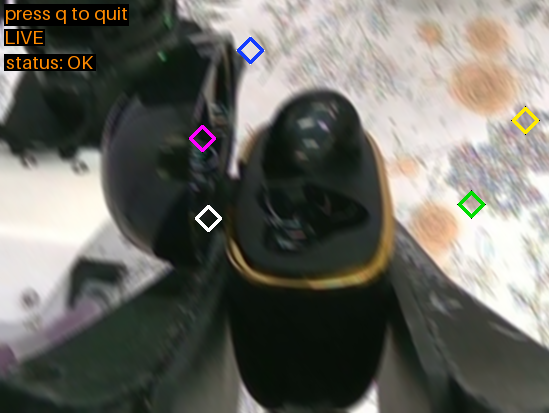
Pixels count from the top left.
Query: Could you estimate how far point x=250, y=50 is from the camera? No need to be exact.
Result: 0.50 meters
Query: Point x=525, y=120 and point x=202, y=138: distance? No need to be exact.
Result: 0.40 meters
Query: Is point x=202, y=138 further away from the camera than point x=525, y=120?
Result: no
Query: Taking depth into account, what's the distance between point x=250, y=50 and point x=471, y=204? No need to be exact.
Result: 0.18 meters
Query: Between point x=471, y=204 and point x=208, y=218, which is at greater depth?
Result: point x=471, y=204
